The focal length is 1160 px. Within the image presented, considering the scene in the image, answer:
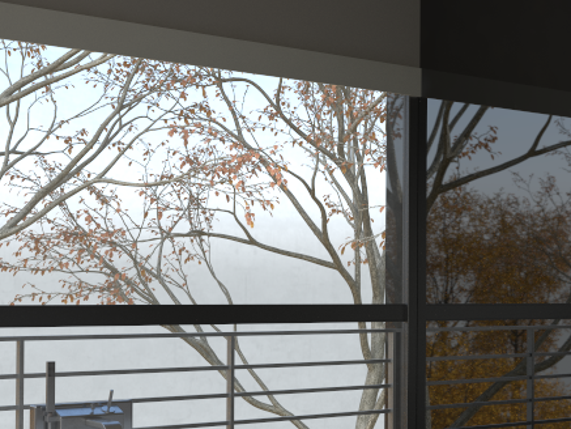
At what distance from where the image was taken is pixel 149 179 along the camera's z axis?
23.0ft

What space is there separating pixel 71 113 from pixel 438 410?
9.02 ft

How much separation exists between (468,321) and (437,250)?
43 centimetres

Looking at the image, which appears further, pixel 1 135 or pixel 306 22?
pixel 1 135

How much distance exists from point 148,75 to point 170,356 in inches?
532

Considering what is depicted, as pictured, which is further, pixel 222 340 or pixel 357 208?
pixel 357 208

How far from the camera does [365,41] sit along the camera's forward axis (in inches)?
235

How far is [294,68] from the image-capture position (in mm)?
5710

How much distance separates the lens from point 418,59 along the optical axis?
6.18m

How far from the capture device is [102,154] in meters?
6.93

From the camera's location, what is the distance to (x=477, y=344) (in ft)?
18.7

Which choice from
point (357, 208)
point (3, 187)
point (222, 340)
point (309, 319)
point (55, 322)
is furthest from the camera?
point (357, 208)

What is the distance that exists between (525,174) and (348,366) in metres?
2.69

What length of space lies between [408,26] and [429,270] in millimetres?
1288

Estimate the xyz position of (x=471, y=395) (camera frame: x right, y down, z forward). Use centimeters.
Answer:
(93, 91, 572)

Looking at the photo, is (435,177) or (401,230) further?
(401,230)

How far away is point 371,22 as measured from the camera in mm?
6009

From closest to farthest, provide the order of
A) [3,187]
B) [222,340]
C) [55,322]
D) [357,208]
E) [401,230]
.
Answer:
[55,322], [3,187], [222,340], [401,230], [357,208]

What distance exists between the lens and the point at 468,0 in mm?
5877

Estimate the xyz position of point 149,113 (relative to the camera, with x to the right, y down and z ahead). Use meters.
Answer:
(-0.82, -0.61, 7.13)

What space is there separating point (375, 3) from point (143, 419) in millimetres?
2697

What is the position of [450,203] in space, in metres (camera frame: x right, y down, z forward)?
(0.85, -0.06, 5.92)

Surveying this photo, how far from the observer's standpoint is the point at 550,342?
5.29 m
